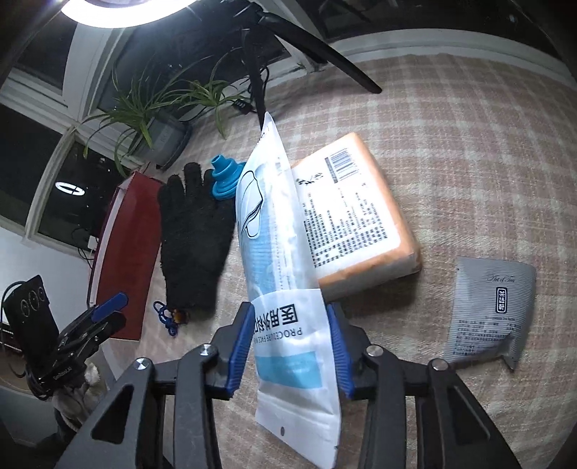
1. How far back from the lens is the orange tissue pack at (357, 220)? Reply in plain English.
Close to 13.1 cm.
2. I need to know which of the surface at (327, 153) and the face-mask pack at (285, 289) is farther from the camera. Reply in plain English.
The more distant is the surface at (327, 153).
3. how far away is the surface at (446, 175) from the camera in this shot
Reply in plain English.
Its depth is about 14.5 cm.
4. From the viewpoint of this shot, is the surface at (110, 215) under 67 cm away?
Yes.
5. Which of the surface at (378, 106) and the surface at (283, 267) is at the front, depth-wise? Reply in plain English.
The surface at (283, 267), I think.
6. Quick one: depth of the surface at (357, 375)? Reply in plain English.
6.8 cm or so.
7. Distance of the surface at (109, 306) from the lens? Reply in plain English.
It's 19.1 cm away.
